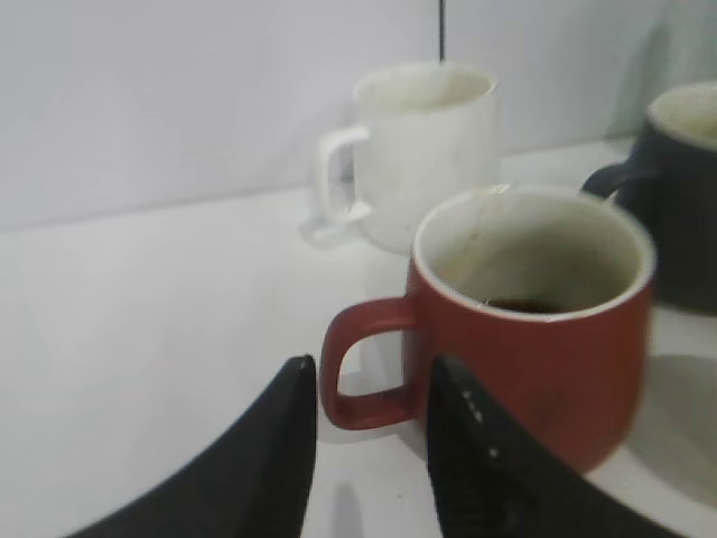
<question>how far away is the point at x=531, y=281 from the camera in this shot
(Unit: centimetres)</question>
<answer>Depth: 22.2 centimetres.</answer>
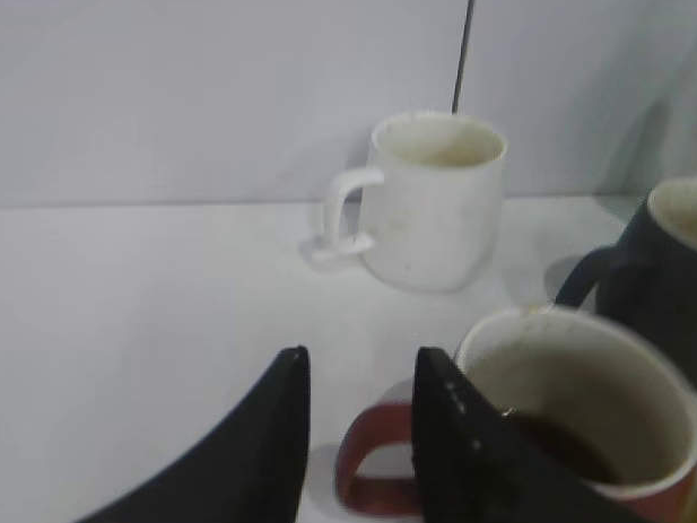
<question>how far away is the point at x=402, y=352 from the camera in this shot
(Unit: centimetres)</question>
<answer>Depth: 30.7 centimetres.</answer>
